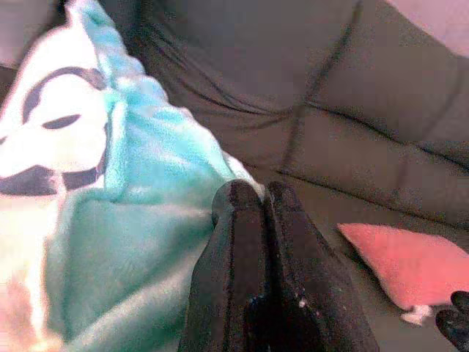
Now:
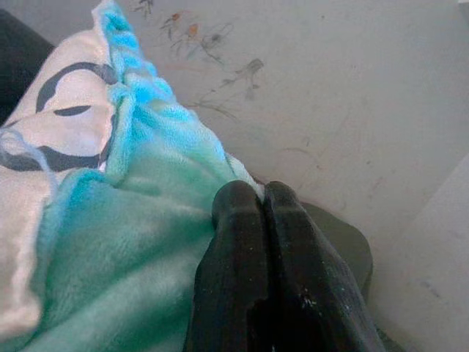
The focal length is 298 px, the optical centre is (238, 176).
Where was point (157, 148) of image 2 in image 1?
moved
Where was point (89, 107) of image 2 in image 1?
moved
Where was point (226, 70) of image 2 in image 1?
out of view
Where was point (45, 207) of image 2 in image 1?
moved
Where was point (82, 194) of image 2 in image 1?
moved
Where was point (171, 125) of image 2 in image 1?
moved
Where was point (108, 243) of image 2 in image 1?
moved
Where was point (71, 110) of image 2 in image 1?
moved
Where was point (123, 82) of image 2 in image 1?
moved
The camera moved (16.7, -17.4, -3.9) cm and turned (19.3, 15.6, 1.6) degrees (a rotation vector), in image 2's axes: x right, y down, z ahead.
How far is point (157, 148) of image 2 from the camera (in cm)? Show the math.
In image 1: it moved, so can't triangulate
Estimated depth ≈ 11.4 cm
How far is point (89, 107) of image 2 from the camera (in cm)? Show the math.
In image 1: it moved, so can't triangulate
Estimated depth ≈ 11.6 cm
